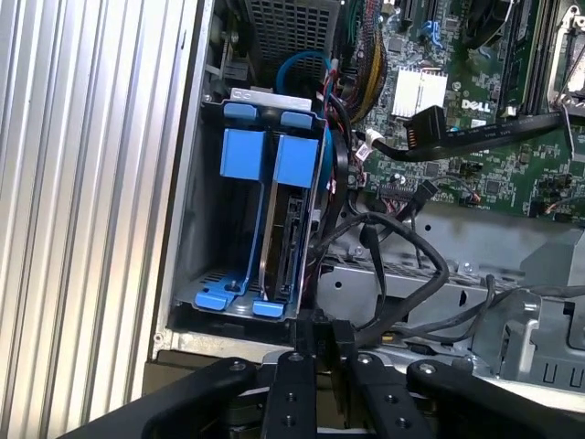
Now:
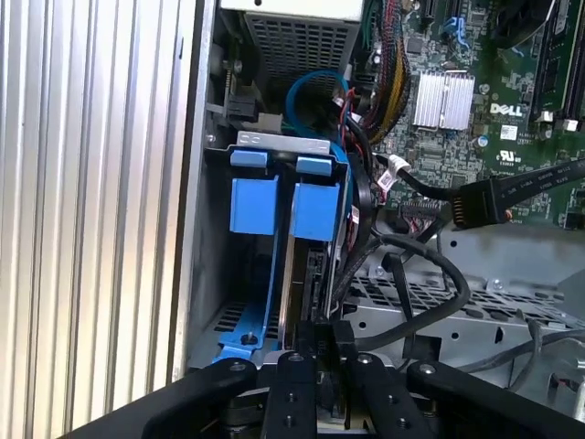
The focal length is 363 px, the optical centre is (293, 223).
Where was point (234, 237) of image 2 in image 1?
[223, 205]
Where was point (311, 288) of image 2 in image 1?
[290, 231]
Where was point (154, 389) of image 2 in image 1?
[138, 360]
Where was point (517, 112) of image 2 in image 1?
[486, 109]
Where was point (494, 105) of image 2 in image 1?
[465, 101]
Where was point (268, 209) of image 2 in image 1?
[255, 157]
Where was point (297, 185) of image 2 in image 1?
[281, 136]
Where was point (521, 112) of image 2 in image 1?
[489, 108]
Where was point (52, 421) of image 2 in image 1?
[33, 390]
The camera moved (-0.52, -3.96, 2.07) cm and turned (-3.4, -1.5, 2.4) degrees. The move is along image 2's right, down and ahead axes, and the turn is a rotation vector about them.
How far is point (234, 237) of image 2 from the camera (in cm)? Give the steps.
Match in image 1: (223, 205)
Lens distortion: small
Corrected for the turn = (223, 205) rotated by (3.4, 1.5, -2.4) degrees = (231, 186)
Parallax in y = 186 - 237 = -51 px
Pixels from centre = 186 - 223 = -37 px
Depth = (focal length * move down - pixels from centre * move ahead) / parallax = (363 * (-3.96) - (-37) * 2.07) / (-51) = (-1437.48 - (-76.59)) / (-51) = -1360.89 / (-51) = 26.7 cm
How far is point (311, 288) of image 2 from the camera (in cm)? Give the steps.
Match in image 1: (290, 231)
Lens distortion: small
Corrected for the turn = (290, 231) rotated by (3.4, 1.5, -2.4) degrees = (299, 209)
Parallax in y = 209 - 288 = -79 px
Pixels from centre = 209 - 223 = -14 px
Depth = (focal length * move down - pixels from centre * move ahead) / parallax = (363 * (-3.96) - (-14) * 2.07) / (-79) = (-1437.48 - (-28.98)) / (-79) = -1408.5 / (-79) = 17.8 cm
